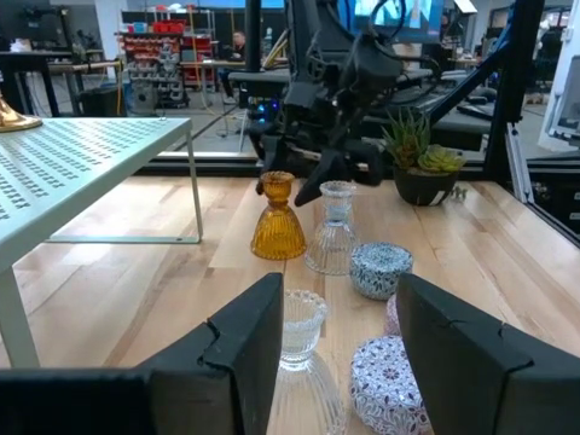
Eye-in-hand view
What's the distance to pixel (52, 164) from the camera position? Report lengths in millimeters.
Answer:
272 mm
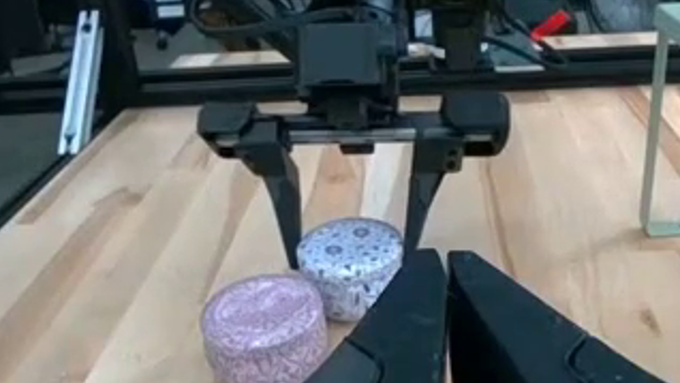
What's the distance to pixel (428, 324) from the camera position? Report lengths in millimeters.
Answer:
80 mm
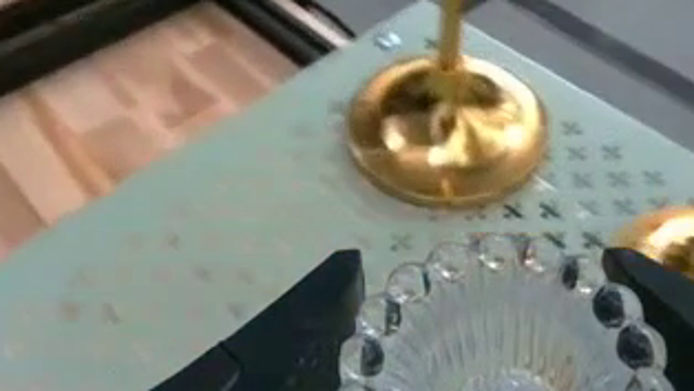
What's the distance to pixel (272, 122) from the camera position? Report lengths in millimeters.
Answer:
248 mm
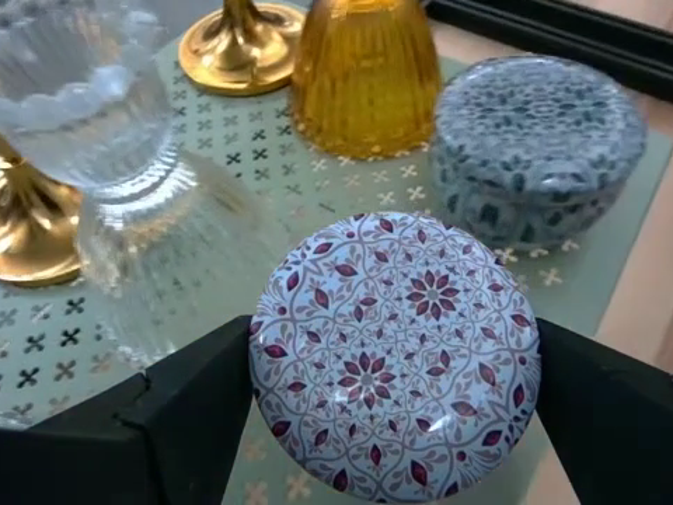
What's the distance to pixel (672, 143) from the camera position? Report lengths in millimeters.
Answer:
168 mm
